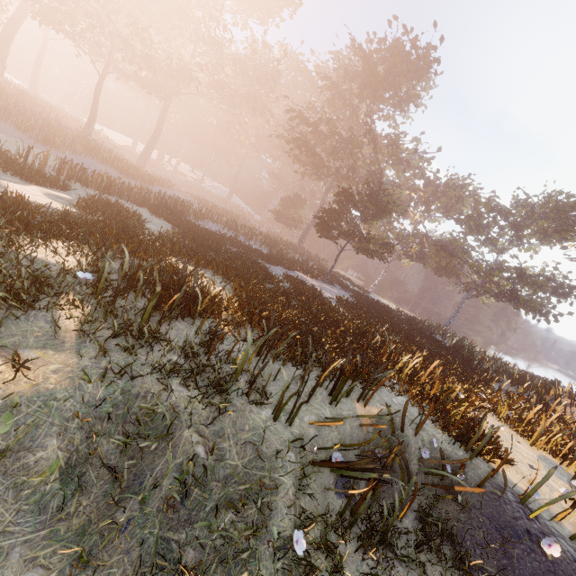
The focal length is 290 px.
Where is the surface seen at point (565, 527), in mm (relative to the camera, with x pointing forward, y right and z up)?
(5961, 5747, -4964)

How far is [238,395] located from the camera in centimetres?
494

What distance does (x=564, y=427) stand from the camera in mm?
12711

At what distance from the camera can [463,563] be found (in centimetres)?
513

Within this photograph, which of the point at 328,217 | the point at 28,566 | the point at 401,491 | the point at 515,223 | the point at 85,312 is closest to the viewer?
the point at 28,566

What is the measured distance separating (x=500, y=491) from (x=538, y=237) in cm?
3440

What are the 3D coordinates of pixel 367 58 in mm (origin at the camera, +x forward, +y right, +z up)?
(30328, 8388, 24120)

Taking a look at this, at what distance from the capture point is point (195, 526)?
11.1 feet

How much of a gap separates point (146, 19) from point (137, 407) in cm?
4669

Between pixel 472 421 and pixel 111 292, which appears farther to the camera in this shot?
pixel 472 421

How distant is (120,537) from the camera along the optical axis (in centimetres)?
308

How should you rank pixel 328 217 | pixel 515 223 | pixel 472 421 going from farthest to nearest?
1. pixel 515 223
2. pixel 328 217
3. pixel 472 421

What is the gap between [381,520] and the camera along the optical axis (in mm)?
5145

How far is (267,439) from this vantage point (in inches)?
169

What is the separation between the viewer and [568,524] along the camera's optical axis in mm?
6121

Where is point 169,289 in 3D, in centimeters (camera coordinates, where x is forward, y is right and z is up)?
(734, -302, -3)

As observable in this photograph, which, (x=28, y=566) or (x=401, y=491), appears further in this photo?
(x=401, y=491)

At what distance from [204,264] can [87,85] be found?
7806 centimetres

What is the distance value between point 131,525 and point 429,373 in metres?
10.4

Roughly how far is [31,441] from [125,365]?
1.21 m

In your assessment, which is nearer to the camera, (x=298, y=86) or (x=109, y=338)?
(x=109, y=338)

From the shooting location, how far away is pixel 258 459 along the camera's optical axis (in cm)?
402

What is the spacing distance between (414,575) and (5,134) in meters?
31.1
